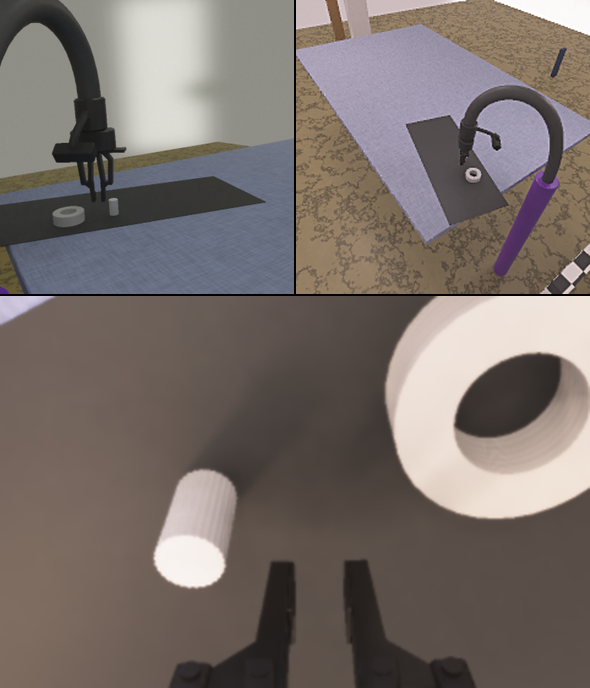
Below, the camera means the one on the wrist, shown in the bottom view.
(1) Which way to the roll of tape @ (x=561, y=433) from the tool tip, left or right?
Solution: Right.
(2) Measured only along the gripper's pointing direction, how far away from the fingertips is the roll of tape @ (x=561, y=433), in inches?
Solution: 0.4 in.
